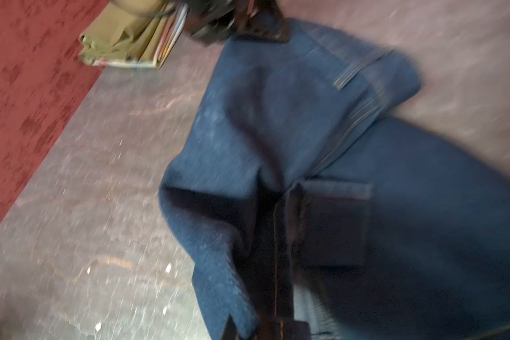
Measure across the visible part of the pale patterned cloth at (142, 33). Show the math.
True size: about 21.9 cm
Edges: (81, 33), (180, 34)
Size in pixels = sqrt((180 - 81)^2 + (34 - 33)^2) = 99 px
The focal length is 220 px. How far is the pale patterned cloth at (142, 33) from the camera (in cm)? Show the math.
Depth = focal length * true size / size in pixels = 220 * 21.9 / 99 = 48.7 cm
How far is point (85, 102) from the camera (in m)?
0.541
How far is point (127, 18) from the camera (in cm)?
46.1
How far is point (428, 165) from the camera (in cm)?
19.2
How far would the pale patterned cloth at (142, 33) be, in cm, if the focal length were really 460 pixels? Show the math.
Depth = focal length * true size / size in pixels = 460 * 21.9 / 99 = 101.8 cm
